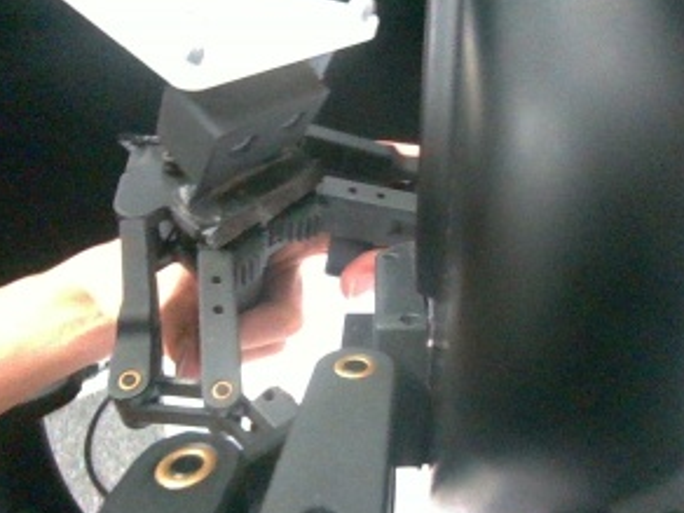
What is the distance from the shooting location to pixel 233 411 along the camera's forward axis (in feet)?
0.427

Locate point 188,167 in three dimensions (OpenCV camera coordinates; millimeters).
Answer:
(-47, -28, 162)

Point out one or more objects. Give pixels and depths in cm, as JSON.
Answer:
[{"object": "case", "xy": [593, 247], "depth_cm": 4.3}]

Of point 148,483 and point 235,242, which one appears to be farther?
point 235,242

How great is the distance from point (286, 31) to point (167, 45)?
33 millimetres

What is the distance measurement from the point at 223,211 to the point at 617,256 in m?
0.140

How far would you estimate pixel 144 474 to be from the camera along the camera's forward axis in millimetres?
62

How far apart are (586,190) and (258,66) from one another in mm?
120

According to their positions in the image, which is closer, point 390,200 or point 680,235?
point 680,235

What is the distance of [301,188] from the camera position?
187mm

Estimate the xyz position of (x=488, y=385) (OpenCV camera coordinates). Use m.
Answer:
(0.015, 0.013, 0.052)

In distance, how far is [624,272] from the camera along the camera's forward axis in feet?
0.142

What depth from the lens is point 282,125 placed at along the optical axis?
17.5cm

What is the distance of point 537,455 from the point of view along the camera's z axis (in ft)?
0.175

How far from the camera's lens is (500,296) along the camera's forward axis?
1.91 inches

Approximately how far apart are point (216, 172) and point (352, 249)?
0.054 metres

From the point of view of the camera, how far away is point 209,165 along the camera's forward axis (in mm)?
161

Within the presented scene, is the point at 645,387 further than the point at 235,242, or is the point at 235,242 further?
the point at 235,242
